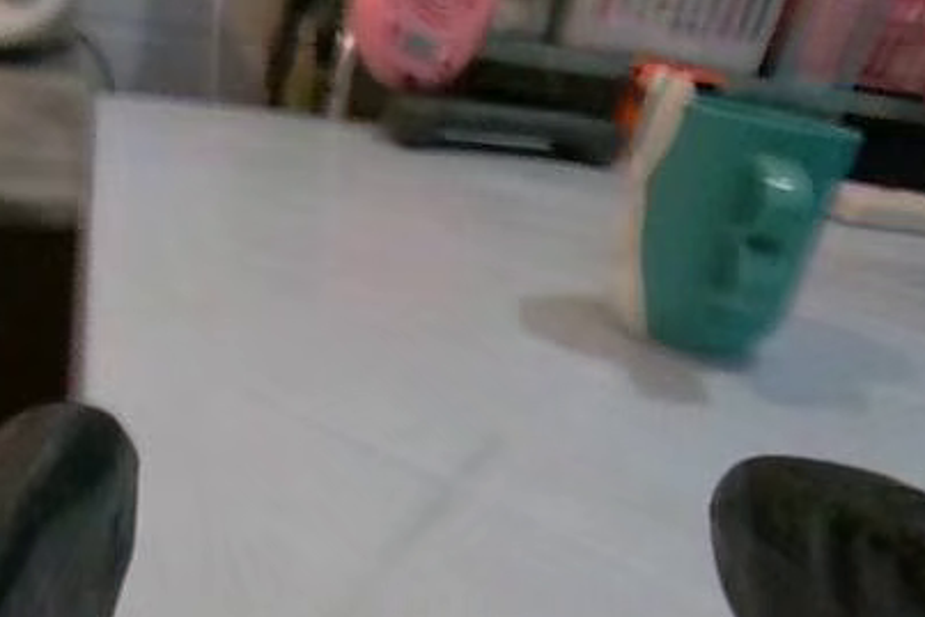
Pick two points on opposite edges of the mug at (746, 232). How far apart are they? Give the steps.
Real size ≈ 6.9 cm
Endpoints: (633, 196), (812, 254)
Size in pixels = √((812 − 633)² + (254 − 196)²) = 188 px
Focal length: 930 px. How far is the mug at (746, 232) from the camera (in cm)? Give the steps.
Depth = focal length × real size ÷ size in pixels = 930 × 6.9 ÷ 188 = 34.1 cm
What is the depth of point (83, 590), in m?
0.084
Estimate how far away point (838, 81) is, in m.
0.850
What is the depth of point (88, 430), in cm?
8.9
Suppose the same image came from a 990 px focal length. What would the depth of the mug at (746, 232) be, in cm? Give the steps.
Depth = focal length × real size ÷ size in pixels = 990 × 6.9 ÷ 188 = 36.3 cm
